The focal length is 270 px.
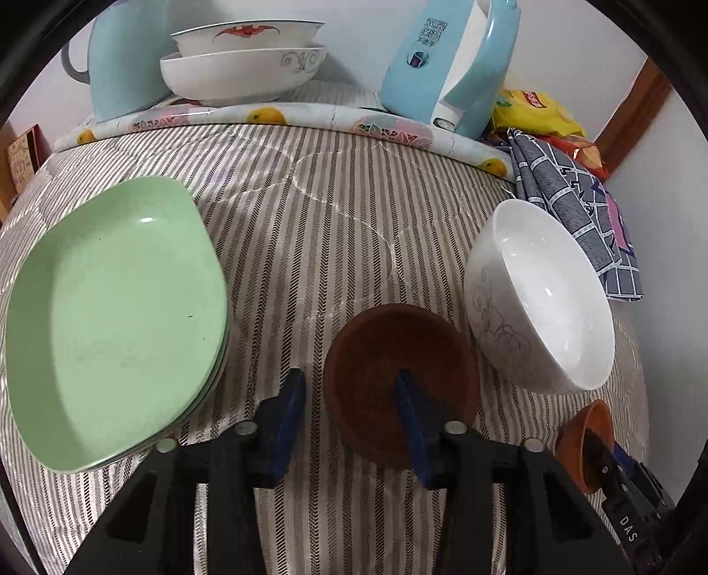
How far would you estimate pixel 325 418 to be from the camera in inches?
4.79

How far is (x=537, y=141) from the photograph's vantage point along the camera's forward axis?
208 millimetres

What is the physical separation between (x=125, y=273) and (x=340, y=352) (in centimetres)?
12.6

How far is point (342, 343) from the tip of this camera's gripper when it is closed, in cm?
3.0

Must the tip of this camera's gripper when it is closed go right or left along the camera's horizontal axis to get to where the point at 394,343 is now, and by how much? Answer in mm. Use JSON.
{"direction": "right", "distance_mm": 21}

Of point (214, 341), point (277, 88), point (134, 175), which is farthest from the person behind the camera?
point (277, 88)

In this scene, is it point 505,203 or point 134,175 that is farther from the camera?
point 134,175

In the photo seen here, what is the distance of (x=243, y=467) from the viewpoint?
0.199 feet

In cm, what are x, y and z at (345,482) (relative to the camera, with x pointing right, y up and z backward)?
(-0.2, -8.2, -10.9)

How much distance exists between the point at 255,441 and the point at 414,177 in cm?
23.1

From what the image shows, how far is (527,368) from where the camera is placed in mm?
104

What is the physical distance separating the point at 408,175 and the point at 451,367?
0.17 meters

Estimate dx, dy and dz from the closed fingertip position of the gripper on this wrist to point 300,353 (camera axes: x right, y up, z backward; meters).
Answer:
(-0.024, 0.012, -0.002)

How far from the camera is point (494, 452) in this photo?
65 mm

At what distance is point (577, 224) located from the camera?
0.18 m

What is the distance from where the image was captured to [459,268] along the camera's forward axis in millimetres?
181

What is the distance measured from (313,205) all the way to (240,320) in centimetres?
9.4

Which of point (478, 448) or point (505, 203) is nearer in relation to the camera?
point (478, 448)

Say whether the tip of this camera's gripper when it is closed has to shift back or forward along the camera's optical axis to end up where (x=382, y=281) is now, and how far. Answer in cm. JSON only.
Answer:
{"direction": "forward", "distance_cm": 3.2}

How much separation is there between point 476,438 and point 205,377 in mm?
88

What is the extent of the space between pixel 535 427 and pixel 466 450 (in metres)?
0.13

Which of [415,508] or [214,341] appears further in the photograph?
[415,508]

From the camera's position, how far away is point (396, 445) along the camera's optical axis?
0.324 feet

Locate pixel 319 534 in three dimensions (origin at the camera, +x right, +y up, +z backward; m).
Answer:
(-0.014, -0.107, -0.094)

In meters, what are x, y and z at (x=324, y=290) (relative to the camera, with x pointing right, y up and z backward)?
(-0.014, 0.010, -0.150)

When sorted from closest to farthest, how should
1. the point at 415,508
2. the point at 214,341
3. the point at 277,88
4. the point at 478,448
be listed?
the point at 478,448 < the point at 214,341 < the point at 415,508 < the point at 277,88

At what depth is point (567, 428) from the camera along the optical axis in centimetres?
13.2
